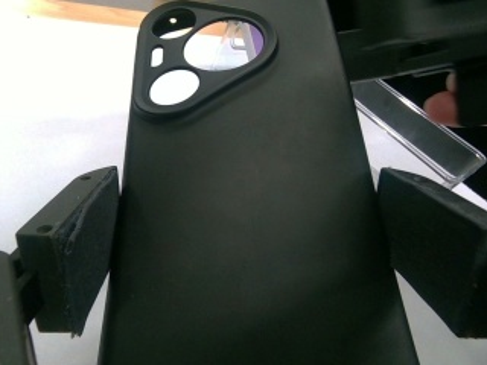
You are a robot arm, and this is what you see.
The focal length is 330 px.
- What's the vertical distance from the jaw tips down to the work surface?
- The drop is 8.9 centimetres.
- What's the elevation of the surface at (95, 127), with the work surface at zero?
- Its height is 0.0 centimetres.
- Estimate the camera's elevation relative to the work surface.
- The camera is at 15.9 centimetres.
